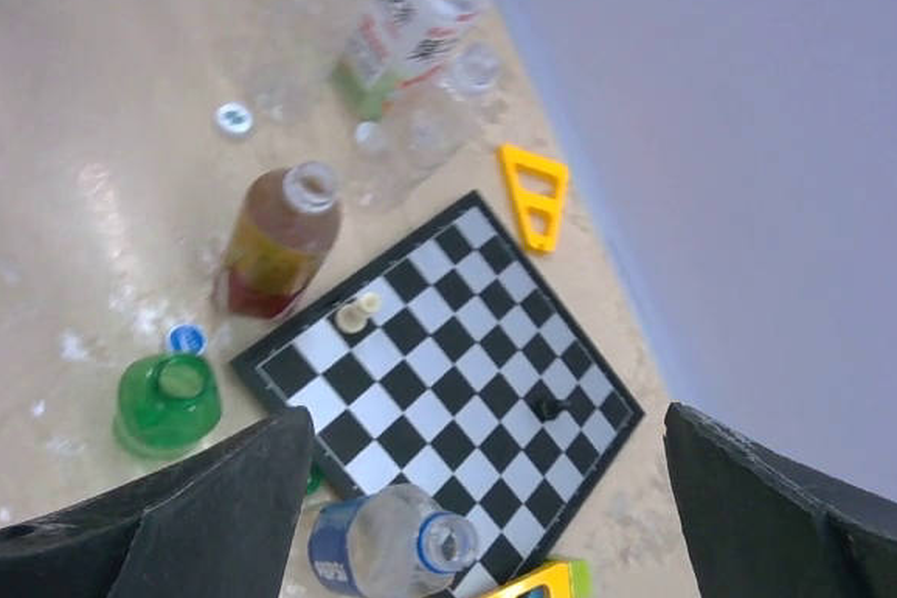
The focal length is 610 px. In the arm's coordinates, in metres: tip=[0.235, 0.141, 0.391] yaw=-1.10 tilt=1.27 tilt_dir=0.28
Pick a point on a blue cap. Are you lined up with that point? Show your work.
Blue cap: at (187, 337)
Going straight down, the gripper lands at: (225, 513)
Gap right in the image ≈ -0.046 m
Gap up in the image ≈ 0.128 m
Image right, in the arm's axes = (cos(yaw), sin(yaw)) = (cos(-1.10), sin(-1.10)) = (0.454, -0.891)
Image up, in the arm's axes = (-sin(yaw), cos(yaw)) = (0.891, 0.454)
Move = gap right × image right + gap up × image up = -0.046 × (0.454, -0.891) + 0.128 × (0.891, 0.454) = (0.093, 0.099) m
New position = tip + move = (0.235, 0.141) + (0.093, 0.099) = (0.328, 0.240) m
Distance to move = √(0.093² + 0.099²) = 0.136 m
Lined up (within 0.02 m)? 0.136 ≥ 0.02, so no
